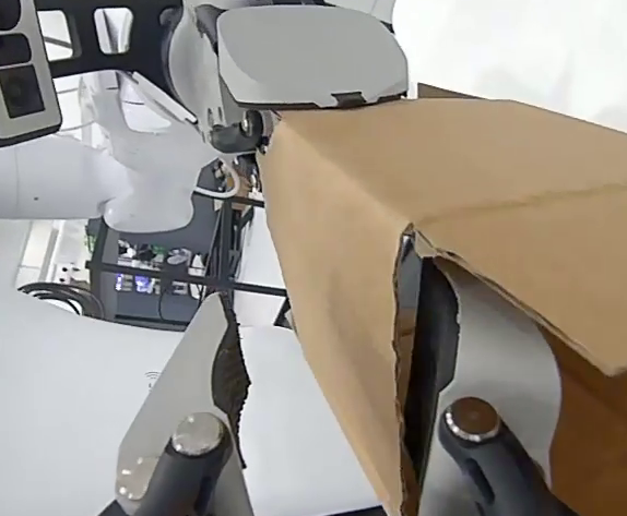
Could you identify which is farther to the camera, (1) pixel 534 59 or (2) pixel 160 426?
(1) pixel 534 59

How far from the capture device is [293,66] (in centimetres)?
17.0

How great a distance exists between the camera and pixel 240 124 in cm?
21.2

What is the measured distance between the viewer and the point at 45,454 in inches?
13.93

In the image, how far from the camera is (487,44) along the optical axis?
48.0cm

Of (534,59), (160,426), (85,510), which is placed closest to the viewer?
(160,426)

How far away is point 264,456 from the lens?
397 mm

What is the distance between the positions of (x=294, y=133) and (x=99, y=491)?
31.2 centimetres

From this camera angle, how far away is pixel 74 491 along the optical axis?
0.350 m

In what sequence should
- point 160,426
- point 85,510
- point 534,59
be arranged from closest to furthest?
1. point 160,426
2. point 85,510
3. point 534,59

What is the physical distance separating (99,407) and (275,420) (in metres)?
0.126

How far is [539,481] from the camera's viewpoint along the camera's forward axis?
71 mm

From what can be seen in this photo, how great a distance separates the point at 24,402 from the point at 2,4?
266 millimetres

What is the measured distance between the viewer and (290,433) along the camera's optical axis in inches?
16.16

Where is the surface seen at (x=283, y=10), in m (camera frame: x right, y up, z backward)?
(-0.010, 0.082, -0.184)

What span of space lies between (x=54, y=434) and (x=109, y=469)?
0.043m

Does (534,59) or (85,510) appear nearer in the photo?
(85,510)

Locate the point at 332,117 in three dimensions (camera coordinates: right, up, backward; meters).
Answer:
(0.005, 0.041, -0.159)

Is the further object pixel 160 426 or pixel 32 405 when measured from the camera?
pixel 32 405

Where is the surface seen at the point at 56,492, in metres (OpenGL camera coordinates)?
(-0.169, -0.153, -0.347)

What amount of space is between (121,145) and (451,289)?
353mm

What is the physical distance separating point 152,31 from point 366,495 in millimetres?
355

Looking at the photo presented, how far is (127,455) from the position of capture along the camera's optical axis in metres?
0.091
